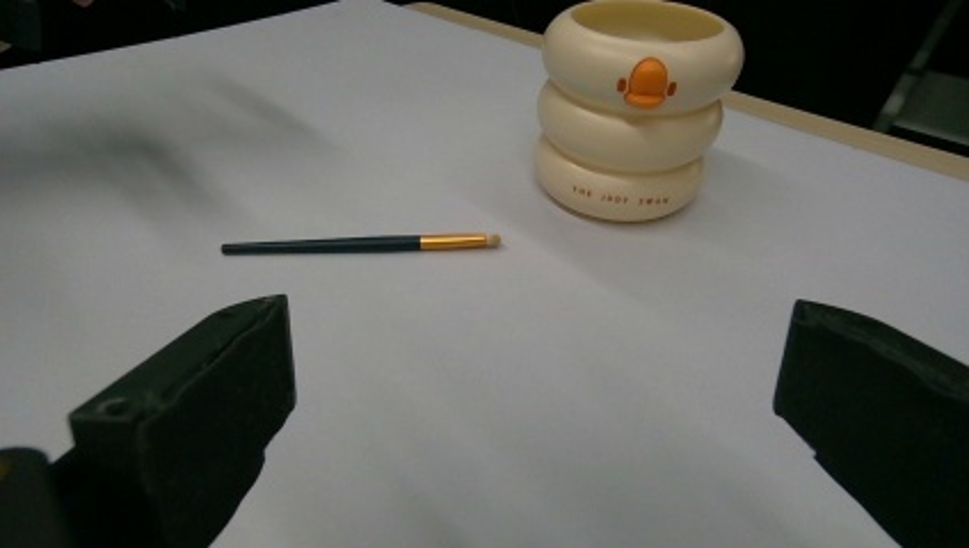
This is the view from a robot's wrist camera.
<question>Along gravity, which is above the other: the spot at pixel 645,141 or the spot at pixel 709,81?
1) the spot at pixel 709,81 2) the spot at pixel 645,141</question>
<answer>1) the spot at pixel 709,81</answer>
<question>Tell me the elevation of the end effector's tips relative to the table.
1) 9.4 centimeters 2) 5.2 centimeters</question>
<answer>1) 9.4 centimeters</answer>
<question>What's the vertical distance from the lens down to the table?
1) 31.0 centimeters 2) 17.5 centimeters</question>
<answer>2) 17.5 centimeters</answer>
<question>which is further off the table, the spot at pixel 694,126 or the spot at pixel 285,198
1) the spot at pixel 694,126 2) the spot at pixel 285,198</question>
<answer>1) the spot at pixel 694,126</answer>
